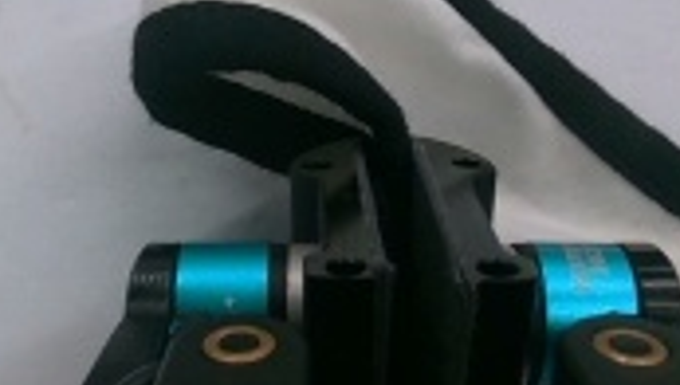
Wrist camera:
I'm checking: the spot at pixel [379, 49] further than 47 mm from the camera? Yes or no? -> Yes
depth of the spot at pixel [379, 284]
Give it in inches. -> 2.9 in
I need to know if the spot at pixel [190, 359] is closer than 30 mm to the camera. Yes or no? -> No
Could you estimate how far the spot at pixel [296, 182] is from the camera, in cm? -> 8.9 cm
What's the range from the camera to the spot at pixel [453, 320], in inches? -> 3.0 in
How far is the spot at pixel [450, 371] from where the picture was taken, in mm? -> 78 mm
